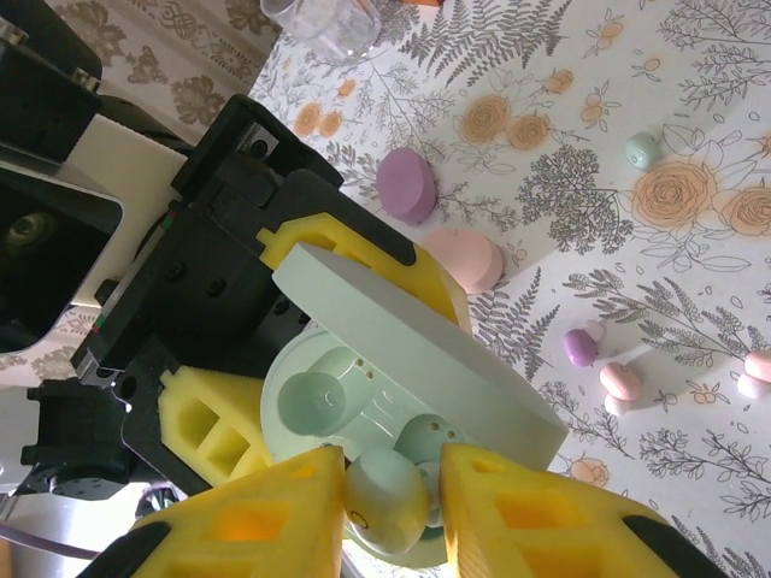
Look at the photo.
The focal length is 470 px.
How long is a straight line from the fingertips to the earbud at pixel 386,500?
1.2 centimetres.
